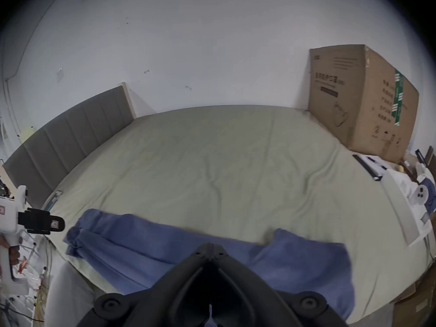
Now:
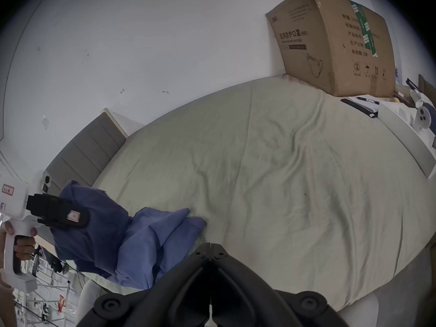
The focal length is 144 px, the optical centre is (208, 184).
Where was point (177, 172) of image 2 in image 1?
[188, 178]
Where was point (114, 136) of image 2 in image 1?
[123, 113]
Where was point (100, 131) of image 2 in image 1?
[111, 104]
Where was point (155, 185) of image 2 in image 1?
[161, 184]
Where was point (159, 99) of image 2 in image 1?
[180, 92]
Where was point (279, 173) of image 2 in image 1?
[289, 211]
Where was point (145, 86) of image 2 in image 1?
[171, 75]
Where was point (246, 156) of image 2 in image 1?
[262, 186]
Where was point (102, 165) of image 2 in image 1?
[102, 139]
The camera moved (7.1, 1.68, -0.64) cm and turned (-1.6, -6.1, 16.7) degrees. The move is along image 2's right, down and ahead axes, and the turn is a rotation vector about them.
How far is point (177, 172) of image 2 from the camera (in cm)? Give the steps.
Same point in image 1: (188, 178)
Lens distortion: small
Corrected for the turn = (188, 178) rotated by (1.6, 6.1, -16.7) degrees = (202, 178)
Disparity in x = 202 − 177 = 25 px
Pixels from centre = 202 − 208 = -6 px
Depth = (focal length × move right − pixels from centre × move ahead) / disparity = (144 × 7.1 − (-6) × (-0.64)) / 25 = (1022.4 − 3.84) / 25 = 1018.56 / 25 = 40.7 cm
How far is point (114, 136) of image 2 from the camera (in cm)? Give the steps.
Same point in image 1: (123, 113)
Lens distortion: too large to triangulate
Depth ≈ 108.0 cm
